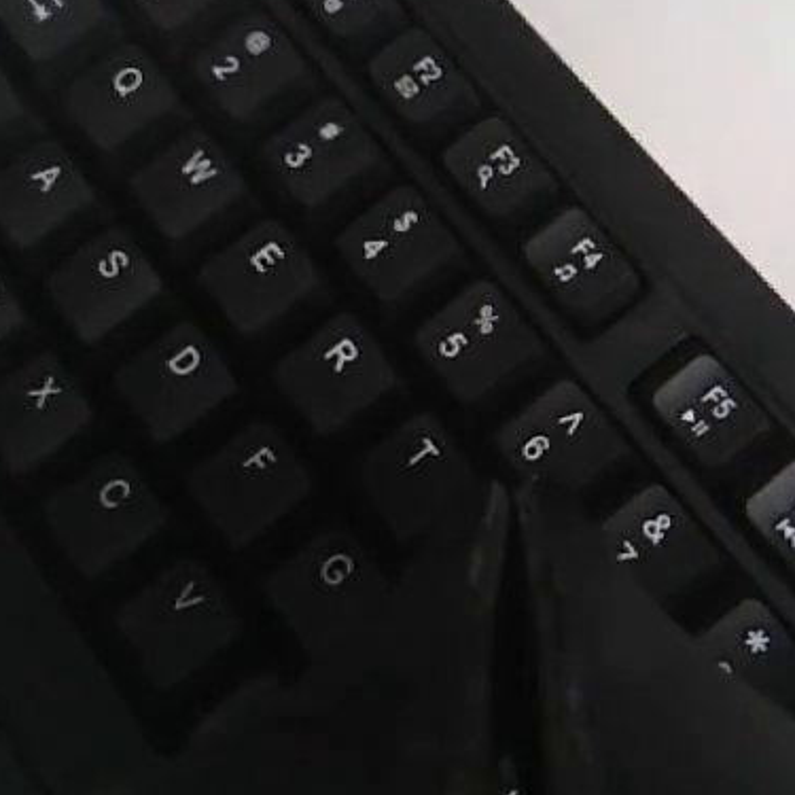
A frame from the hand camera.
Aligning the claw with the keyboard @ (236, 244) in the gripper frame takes 40mm to the left and 29mm up.
